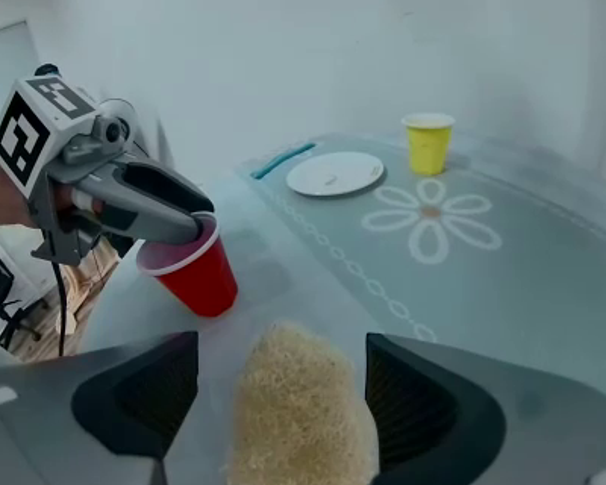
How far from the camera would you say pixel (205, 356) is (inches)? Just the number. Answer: 6.8
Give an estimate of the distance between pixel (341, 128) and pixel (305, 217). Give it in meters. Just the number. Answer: 0.594
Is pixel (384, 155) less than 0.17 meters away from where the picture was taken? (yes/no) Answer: No.
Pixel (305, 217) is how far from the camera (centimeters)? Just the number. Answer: 29.8
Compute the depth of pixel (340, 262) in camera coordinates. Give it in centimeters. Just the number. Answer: 22.8
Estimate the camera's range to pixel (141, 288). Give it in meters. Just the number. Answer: 0.250
